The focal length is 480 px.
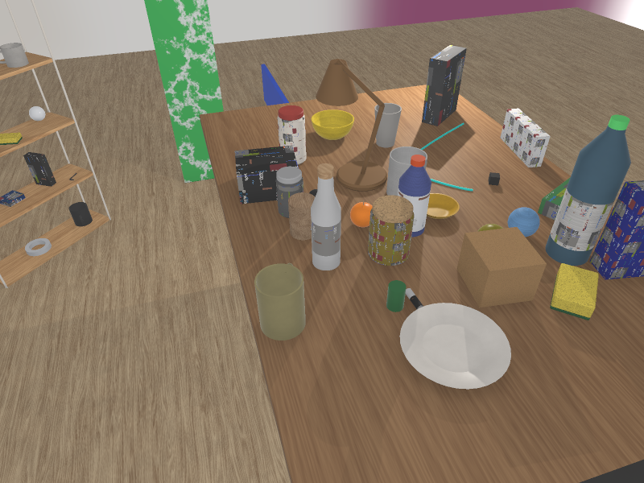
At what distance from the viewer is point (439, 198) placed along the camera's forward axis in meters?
1.194

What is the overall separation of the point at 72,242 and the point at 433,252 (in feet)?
6.880

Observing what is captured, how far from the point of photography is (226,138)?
4.895 ft

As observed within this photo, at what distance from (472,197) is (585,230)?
0.312m

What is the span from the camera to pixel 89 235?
2.548 meters

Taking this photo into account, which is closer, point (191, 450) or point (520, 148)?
point (520, 148)

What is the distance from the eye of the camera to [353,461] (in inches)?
27.37

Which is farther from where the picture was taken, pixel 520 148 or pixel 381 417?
pixel 520 148

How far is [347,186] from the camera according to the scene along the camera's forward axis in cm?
125.0

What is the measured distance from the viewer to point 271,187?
1.194m

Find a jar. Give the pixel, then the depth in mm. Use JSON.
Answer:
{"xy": [292, 130], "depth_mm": 1284}

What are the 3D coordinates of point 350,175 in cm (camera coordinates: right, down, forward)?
(7.6, -17.6, 127.8)

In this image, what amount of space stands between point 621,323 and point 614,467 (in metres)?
0.301

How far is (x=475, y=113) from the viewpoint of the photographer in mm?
1608

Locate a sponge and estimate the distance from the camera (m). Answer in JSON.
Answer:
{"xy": [575, 291], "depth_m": 0.908}

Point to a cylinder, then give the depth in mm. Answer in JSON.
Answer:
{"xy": [396, 295], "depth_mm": 893}

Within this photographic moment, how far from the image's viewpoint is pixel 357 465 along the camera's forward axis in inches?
27.19

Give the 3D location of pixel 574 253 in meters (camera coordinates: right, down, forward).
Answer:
(0.522, 0.024, 0.997)

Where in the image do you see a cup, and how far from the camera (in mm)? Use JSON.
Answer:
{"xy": [388, 125], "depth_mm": 1378}

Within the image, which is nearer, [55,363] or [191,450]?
[191,450]

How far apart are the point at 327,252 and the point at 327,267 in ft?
0.138
